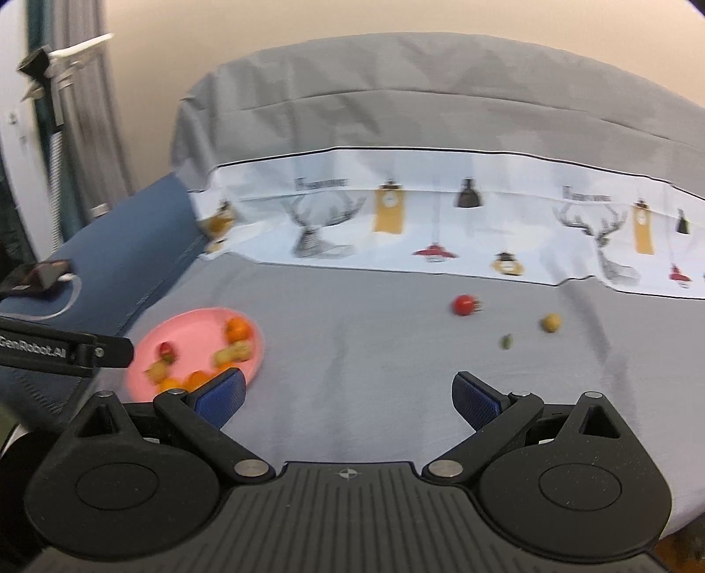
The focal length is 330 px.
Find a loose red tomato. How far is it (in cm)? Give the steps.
Pixel: (463, 304)
Edge pixels: (450, 308), (479, 302)
Size in the image = √((479 − 450)² + (308 − 302)²) = 30 px
Physical size ≈ 4.4 cm
Depth = focal length × physical size / size in the image = 330 × 4.4 / 30 = 48.4 cm
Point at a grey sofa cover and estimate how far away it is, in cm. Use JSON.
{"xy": [375, 353], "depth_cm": 42.5}
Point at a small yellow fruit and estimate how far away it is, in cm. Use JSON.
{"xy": [551, 322], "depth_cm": 41.7}
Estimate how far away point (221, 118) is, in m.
0.64
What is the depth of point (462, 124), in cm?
59.8
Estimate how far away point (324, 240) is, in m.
0.66
